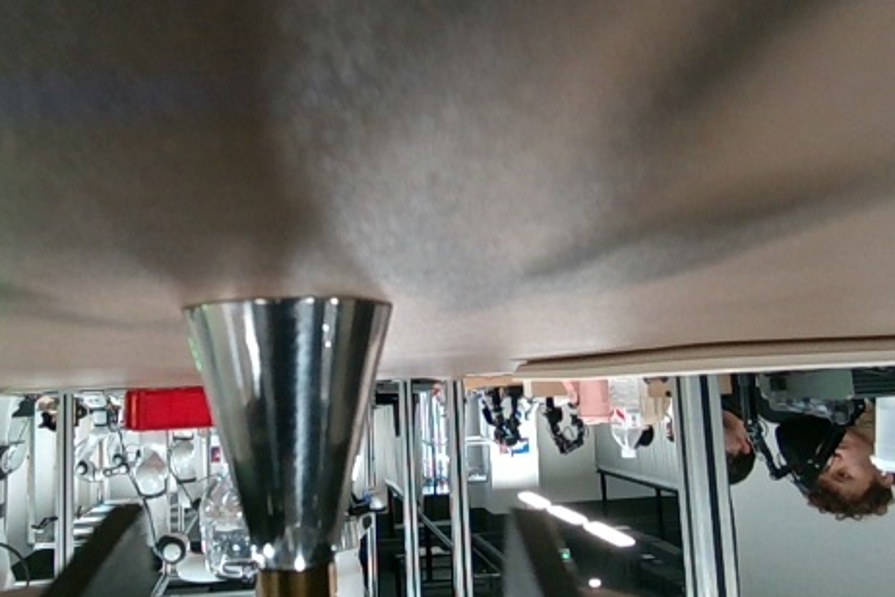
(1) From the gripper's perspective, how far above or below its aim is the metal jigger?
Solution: A correction of 4.9 cm up.
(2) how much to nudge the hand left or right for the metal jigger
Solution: 0.5 cm to the left to line up with the metal jigger.
